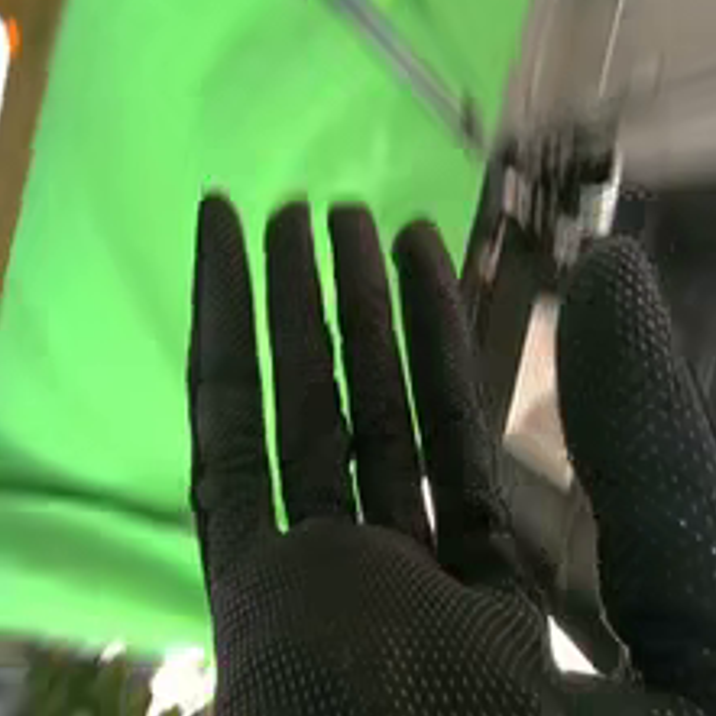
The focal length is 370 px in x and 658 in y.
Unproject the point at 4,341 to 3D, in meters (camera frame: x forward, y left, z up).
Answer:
(1.038, 0.995, 0.026)

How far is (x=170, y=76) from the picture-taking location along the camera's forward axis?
3.385 feet

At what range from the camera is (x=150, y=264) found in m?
1.09

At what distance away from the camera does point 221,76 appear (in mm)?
1078

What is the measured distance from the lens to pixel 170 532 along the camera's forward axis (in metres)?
1.25

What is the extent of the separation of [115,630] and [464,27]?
5.530ft

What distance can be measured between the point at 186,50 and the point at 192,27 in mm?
40

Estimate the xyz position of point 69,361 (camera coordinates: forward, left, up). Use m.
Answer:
(1.082, 0.851, -0.005)

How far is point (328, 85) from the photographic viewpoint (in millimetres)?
1199

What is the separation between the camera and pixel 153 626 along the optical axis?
123.1 centimetres

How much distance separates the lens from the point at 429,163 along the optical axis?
1.36m

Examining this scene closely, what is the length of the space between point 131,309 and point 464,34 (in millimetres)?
1259

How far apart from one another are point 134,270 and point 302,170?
53.5 centimetres

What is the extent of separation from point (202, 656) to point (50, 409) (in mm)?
651

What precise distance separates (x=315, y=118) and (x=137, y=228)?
1.866 feet

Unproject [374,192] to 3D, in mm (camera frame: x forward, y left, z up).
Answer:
(1293, -57, 329)

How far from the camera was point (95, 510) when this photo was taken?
1.18m

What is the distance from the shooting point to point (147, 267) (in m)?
1.09
